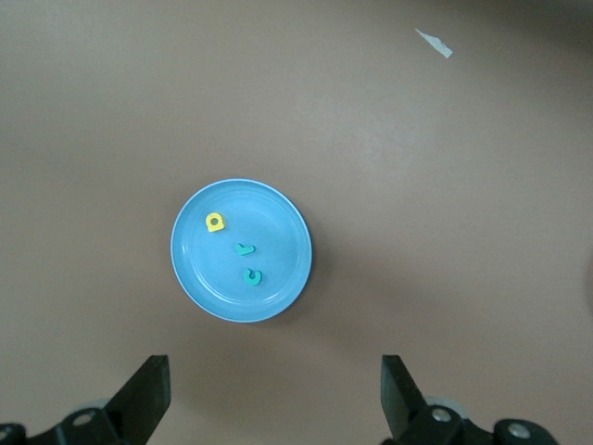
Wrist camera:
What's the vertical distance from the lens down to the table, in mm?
Approximately 490 mm
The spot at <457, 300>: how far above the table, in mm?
Approximately 0 mm
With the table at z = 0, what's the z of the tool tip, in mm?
Approximately 337 mm
